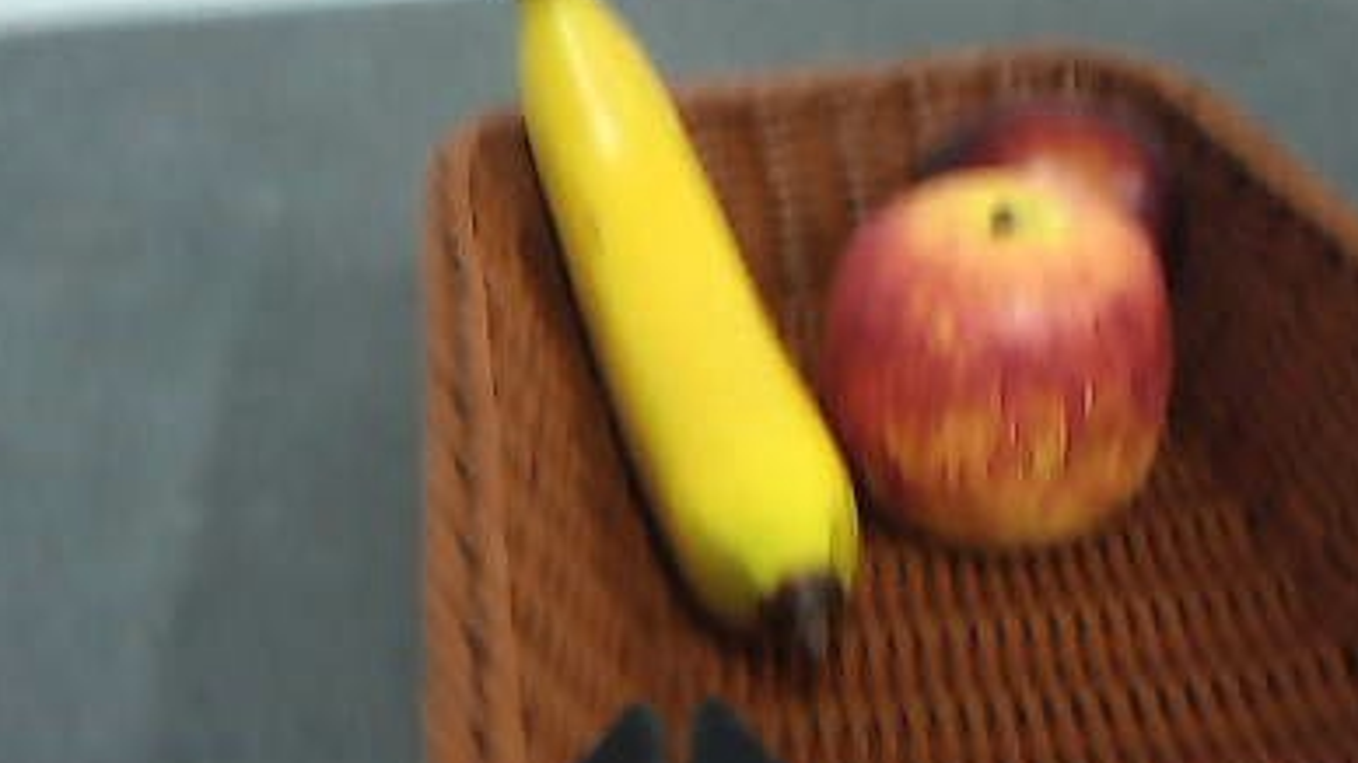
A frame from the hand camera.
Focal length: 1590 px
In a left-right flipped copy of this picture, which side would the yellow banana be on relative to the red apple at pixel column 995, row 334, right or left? right
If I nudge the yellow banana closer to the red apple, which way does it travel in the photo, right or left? right
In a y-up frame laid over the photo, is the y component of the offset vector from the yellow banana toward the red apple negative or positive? positive
